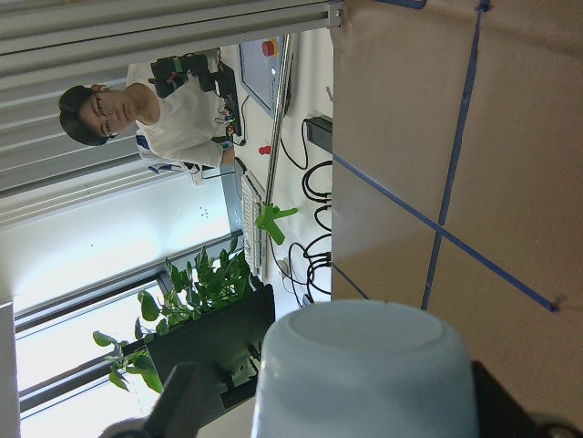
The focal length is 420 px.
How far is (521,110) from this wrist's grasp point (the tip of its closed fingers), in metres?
0.335

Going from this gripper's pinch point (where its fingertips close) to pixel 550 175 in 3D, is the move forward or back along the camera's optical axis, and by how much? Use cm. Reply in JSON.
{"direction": "forward", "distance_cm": 22.0}

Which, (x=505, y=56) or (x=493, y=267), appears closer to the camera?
(x=505, y=56)

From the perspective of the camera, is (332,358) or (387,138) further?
(387,138)

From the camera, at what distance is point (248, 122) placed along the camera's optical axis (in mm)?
1177

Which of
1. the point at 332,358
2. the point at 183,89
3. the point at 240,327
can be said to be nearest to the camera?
the point at 332,358

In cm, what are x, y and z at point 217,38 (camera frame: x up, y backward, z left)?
(20.2, -47.5, 8.5)

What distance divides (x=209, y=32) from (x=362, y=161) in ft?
0.927

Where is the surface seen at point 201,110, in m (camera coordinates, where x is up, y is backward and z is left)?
(0.397, -1.557, 0.337)

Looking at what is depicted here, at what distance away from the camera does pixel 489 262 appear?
1.572 ft

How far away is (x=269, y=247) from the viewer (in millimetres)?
1389

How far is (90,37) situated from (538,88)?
42.0 cm

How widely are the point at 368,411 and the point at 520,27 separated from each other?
377mm

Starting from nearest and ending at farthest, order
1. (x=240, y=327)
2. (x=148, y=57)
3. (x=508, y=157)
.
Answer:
(x=508, y=157)
(x=148, y=57)
(x=240, y=327)

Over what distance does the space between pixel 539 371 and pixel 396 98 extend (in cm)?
35.4

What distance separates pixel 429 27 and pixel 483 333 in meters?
0.365

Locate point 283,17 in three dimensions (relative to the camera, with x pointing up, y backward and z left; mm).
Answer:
(238, -502, 11)

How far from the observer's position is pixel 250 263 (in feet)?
5.240

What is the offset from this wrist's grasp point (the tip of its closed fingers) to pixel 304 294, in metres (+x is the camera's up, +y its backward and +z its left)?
(-0.161, -1.072, -0.021)

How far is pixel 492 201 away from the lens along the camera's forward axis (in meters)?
0.447

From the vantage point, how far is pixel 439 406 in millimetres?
103

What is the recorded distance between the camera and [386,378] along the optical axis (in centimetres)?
10.2

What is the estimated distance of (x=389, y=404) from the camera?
9.9 cm

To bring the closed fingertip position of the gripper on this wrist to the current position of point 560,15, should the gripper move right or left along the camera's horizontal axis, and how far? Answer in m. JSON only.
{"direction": "right", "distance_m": 0.197}

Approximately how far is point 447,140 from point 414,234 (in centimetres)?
15.5

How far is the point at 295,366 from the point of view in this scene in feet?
0.351

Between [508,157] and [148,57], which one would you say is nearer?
[508,157]
